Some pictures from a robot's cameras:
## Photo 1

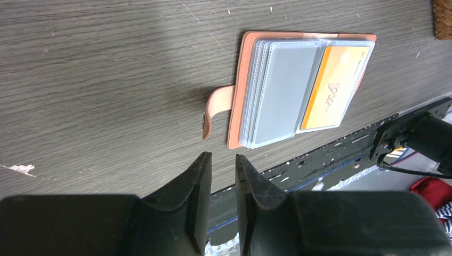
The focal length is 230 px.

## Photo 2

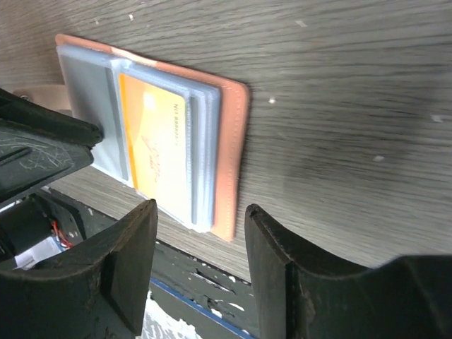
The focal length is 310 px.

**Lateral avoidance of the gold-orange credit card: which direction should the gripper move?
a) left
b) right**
b) right

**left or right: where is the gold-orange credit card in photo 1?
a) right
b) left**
a) right

